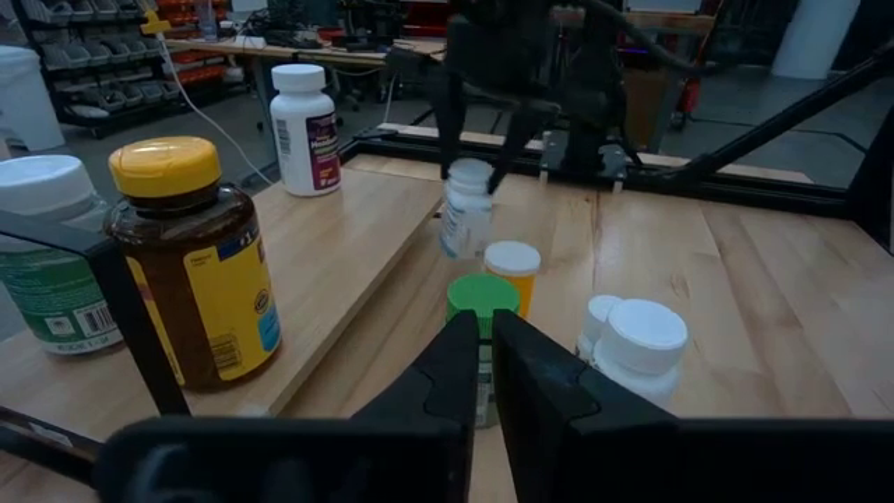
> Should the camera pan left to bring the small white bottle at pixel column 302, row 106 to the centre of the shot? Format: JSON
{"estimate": "yes"}
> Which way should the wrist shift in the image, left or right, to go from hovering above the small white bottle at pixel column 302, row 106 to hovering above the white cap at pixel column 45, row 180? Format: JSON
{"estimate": "left"}
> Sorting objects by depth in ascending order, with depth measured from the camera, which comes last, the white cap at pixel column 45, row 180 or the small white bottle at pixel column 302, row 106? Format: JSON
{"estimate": "the small white bottle"}
